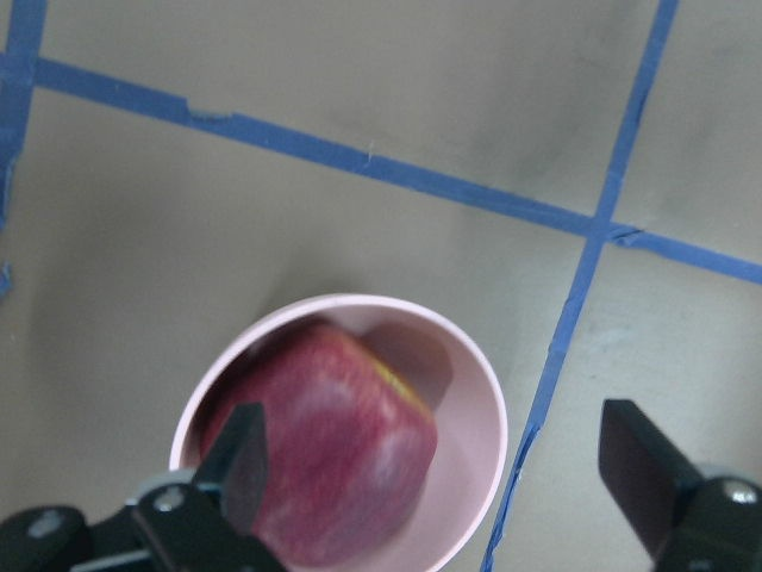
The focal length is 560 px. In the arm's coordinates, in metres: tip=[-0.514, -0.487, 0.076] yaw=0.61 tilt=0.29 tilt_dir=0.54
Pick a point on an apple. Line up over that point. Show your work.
Apple: at (350, 429)
Going straight down, the gripper lands at: (369, 337)
Gap right in the picture ≈ -0.015 m
Gap up in the picture ≈ -0.022 m
Picture right, in the arm's axes = (cos(yaw), sin(yaw)) = (cos(0.61), sin(0.61)) = (0.820, 0.573)
Picture up, in the arm's axes = (-sin(yaw), cos(yaw)) = (-0.573, 0.820)
Move = gap right × picture right + gap up × picture up = -0.015 × (0.820, 0.573) + (-0.022) × (-0.573, 0.820) = (0.000, -0.027) m
New position = tip + move = (-0.514, -0.487) + (0.000, -0.027) = (-0.514, -0.514) m
Distance to move = √(0.000² + (-0.027)²) = 0.027 m
Lined up already (within 0.02 m)? 0.027 ≥ 0.02, so no
